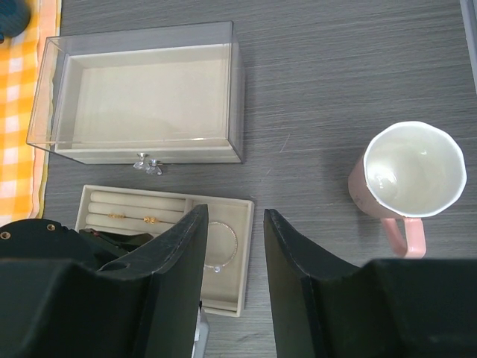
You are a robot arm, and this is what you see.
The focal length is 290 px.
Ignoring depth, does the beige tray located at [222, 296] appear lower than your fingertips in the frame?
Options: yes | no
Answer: yes
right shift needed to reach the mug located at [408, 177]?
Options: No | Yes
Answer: Yes
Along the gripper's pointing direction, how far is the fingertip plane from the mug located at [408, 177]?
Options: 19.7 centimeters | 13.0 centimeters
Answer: 13.0 centimeters
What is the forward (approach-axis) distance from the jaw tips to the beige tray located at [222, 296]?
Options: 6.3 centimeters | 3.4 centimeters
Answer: 3.4 centimeters
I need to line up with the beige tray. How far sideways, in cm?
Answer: Left by 1.8 centimeters.
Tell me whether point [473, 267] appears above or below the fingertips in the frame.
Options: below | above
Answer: below
